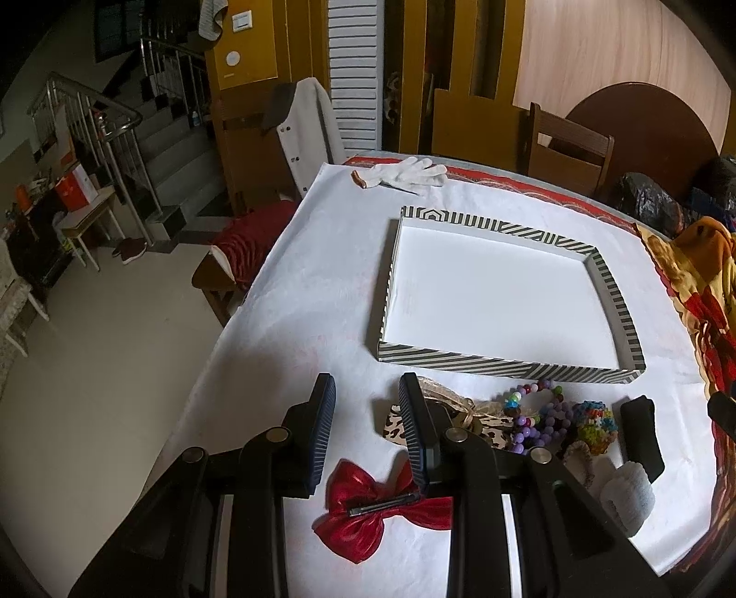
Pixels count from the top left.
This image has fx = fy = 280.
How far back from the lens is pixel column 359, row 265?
Around 13.9 inches.

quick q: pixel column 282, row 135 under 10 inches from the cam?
No.

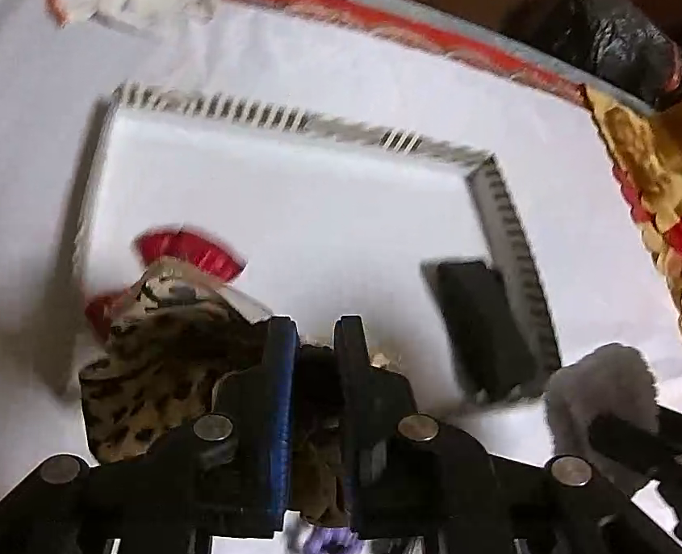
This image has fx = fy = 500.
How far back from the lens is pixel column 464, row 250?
Around 16.2 inches.

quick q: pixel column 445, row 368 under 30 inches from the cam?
Yes.

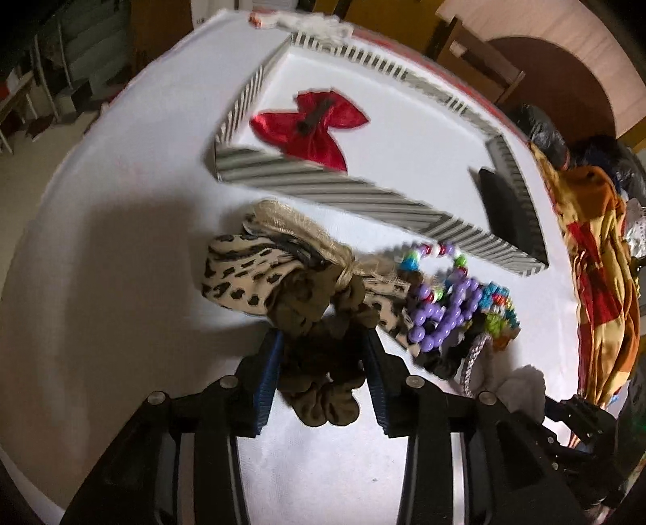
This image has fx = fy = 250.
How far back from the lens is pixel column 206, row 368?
Around 4.4 inches.

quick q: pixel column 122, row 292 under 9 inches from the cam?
Yes.

